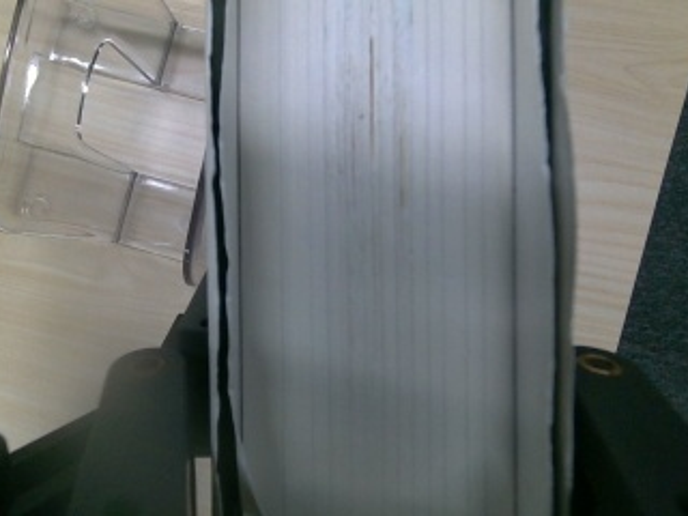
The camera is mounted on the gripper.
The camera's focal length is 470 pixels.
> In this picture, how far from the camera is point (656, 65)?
It's roughly 292 millimeters from the lens.
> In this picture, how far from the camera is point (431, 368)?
It's roughly 65 millimeters from the lens.
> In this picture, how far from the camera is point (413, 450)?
It's roughly 65 millimeters from the lens.
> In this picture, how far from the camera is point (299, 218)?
It's roughly 65 millimeters from the lens.
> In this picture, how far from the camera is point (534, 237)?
It's roughly 64 millimeters from the lens.
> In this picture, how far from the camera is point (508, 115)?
It's roughly 63 millimeters from the lens.
